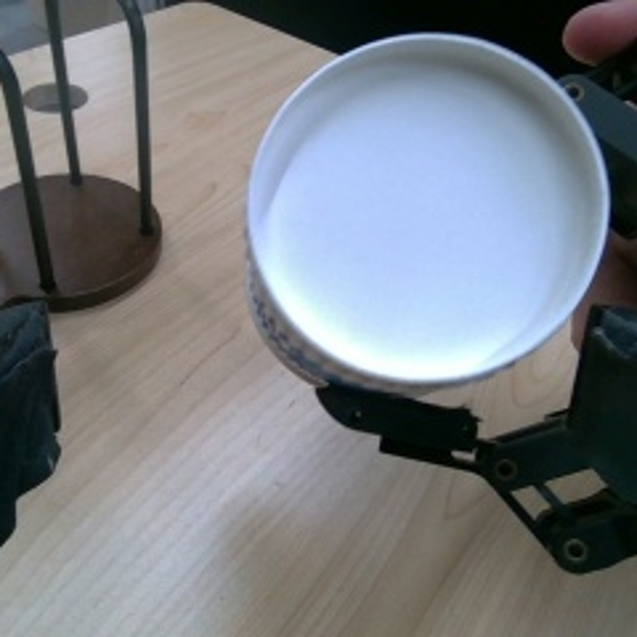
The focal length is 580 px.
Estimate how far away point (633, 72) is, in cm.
14.3
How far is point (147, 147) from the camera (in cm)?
28.5
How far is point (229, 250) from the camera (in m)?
0.336
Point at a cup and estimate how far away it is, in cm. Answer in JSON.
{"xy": [428, 197], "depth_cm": 9.9}
